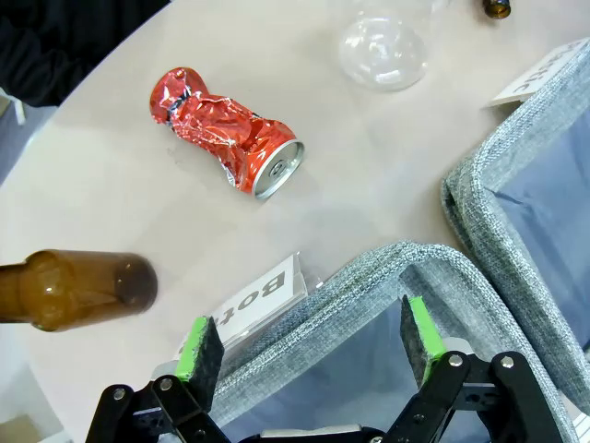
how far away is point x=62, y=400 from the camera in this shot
approx. 28 cm

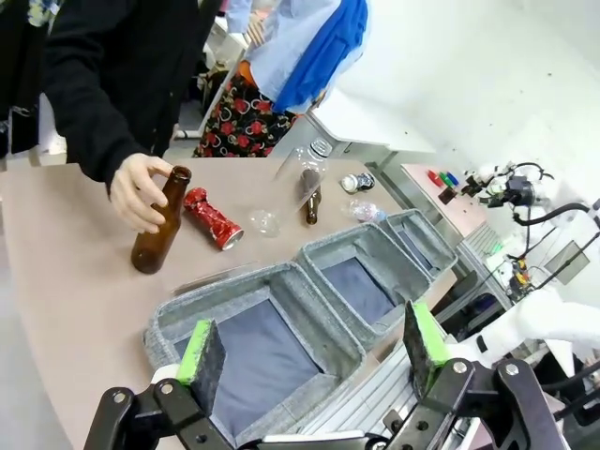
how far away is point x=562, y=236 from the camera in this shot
approx. 247 cm

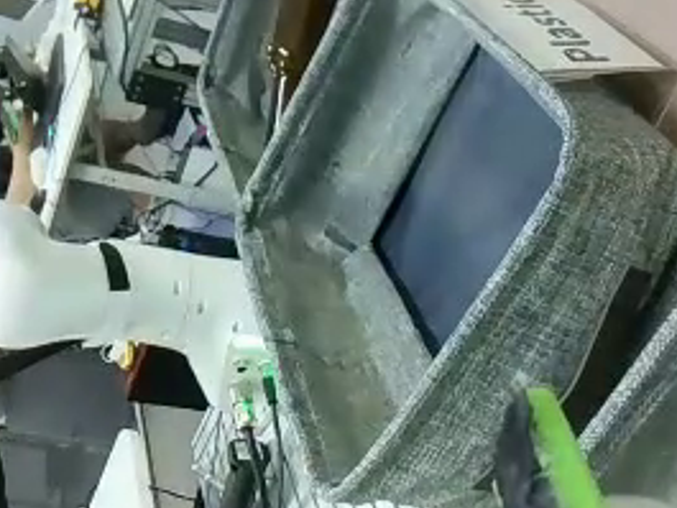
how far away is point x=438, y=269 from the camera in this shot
approx. 59 cm

